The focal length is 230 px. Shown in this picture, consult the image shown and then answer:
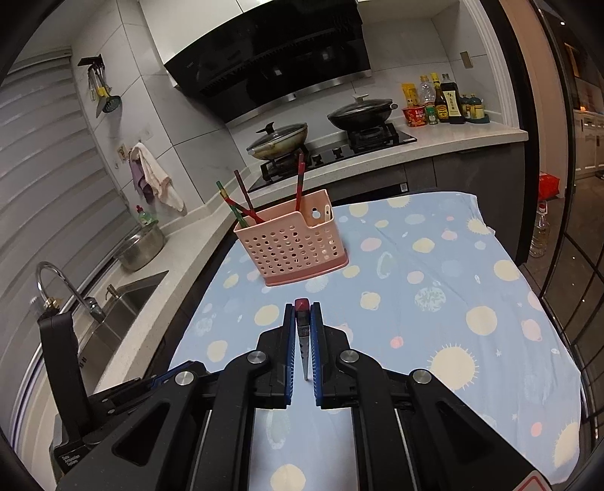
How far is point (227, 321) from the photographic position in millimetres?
453

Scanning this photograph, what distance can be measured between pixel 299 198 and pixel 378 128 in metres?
0.795

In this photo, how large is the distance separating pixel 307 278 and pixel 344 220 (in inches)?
8.13

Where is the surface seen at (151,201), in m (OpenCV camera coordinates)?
(-0.721, -0.250, 0.920)

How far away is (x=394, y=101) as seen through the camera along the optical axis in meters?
1.058

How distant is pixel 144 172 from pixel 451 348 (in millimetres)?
1145

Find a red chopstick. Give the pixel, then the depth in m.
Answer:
(302,329), 0.119 m

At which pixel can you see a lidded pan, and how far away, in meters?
(278,140), 0.933 meters

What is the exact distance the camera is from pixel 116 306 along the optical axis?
684mm

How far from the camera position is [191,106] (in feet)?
3.048

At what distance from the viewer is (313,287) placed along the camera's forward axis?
44.5 centimetres

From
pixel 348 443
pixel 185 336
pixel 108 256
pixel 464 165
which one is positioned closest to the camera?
pixel 348 443

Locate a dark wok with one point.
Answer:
[361, 110]

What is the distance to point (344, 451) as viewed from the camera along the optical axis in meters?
0.194

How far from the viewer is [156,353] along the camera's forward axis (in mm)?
423

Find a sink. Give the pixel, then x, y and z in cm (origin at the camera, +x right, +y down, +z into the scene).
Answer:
(113, 306), at (-74.2, 20.5, 67.6)

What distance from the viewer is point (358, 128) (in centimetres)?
91.7

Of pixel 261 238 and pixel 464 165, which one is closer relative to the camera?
pixel 261 238

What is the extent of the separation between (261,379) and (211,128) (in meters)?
1.350

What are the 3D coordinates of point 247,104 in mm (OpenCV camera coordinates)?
(-311, -831, 1085)

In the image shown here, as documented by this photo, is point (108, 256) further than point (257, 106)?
No
